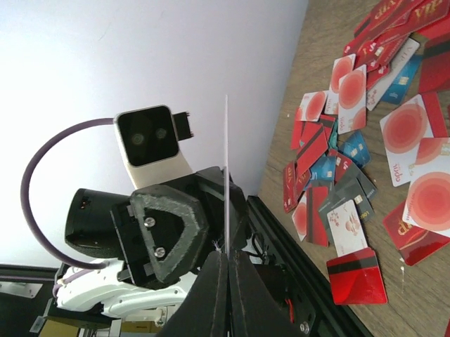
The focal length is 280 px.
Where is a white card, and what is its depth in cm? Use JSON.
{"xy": [346, 227], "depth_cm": 34.7}
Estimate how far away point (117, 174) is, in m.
0.643
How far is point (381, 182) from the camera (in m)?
0.313
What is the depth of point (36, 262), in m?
0.683
